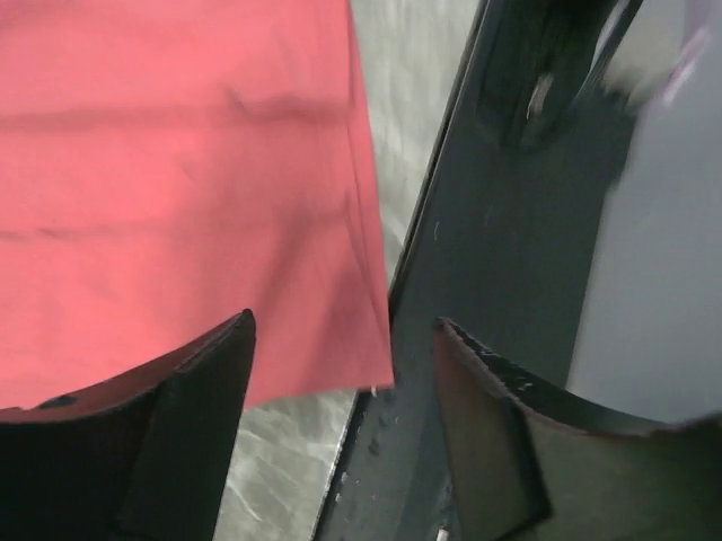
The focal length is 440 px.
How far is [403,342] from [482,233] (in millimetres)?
87

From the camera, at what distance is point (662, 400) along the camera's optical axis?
0.28 metres

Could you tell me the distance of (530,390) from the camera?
3.34 inches

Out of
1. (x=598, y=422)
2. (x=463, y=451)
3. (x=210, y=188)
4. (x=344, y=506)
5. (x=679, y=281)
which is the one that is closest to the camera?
(x=598, y=422)

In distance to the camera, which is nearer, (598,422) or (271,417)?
(598,422)

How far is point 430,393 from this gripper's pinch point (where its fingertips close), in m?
0.14

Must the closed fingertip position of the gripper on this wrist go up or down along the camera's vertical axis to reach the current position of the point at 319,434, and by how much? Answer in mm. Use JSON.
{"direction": "down", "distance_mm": 76}

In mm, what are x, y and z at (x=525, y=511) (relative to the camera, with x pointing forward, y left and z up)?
(67, -25, -37)

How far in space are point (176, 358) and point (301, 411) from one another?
0.543 feet

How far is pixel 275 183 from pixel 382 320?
0.11 meters

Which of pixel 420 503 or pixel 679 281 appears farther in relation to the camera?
pixel 679 281

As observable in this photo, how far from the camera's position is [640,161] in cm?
30.7

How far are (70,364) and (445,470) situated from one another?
22.2 cm

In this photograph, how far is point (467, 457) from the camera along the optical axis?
100 millimetres

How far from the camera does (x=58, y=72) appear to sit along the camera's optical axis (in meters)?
0.28

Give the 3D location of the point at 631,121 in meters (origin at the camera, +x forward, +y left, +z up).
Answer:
(0.311, -0.193, 0.109)

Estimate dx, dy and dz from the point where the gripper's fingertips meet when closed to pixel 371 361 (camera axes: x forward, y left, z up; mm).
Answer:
(112, -13, -34)

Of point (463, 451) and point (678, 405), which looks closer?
point (463, 451)

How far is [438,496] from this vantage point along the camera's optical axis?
0.25 m

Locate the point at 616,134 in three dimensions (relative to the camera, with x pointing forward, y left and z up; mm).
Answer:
(308, -181, 98)

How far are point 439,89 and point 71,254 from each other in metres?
0.26

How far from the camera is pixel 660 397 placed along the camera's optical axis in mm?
278

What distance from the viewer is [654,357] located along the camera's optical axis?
0.28m

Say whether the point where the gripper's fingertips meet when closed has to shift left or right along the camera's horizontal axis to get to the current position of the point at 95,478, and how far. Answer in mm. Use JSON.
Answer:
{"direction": "left", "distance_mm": 32}

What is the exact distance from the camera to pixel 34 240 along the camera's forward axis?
25.6 cm

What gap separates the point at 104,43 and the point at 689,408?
1.456ft

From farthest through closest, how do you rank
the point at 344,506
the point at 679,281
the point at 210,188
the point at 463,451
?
the point at 679,281 > the point at 210,188 > the point at 344,506 > the point at 463,451
